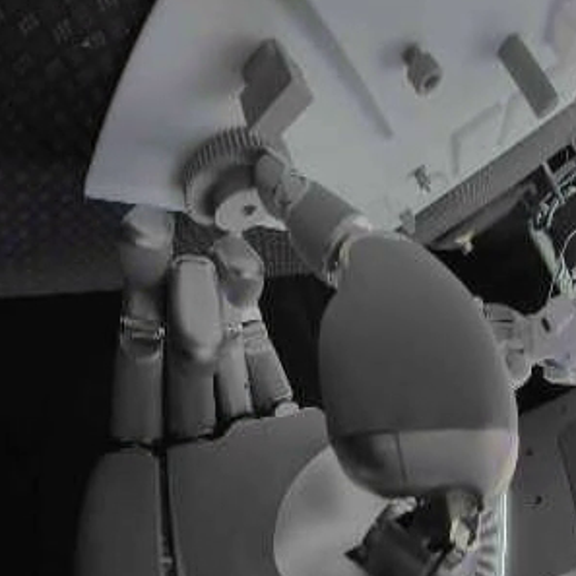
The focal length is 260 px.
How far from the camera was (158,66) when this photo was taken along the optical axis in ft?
0.228

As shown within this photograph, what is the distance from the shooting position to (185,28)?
62 mm

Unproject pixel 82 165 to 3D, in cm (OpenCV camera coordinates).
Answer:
(-9.4, -4.2, 9.2)

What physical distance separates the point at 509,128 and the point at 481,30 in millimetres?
186

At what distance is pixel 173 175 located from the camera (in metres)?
0.120

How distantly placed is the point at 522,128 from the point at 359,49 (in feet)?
1.036

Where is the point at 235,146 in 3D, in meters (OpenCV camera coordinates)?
(-0.025, -0.052, 0.112)

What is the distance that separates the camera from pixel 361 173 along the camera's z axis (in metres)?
0.193

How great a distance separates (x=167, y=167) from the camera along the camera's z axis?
11.4 centimetres

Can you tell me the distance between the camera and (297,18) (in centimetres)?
7.2

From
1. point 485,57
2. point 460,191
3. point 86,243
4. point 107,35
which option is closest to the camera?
point 107,35

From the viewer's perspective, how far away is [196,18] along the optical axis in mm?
61

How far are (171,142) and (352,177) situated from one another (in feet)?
0.457

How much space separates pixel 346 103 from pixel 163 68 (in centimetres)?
8.9

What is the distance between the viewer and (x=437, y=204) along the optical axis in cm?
37.1

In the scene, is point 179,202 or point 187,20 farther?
point 179,202

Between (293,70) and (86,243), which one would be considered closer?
(293,70)

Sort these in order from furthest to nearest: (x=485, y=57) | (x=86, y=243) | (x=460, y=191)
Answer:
(x=460, y=191) > (x=86, y=243) > (x=485, y=57)

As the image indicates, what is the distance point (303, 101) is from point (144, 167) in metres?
0.080

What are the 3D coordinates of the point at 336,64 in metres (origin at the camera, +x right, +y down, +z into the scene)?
(0.021, -0.078, 0.096)

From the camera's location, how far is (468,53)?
3.43 inches

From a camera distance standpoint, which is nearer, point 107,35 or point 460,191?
point 107,35

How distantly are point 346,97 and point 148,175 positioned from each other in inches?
4.09
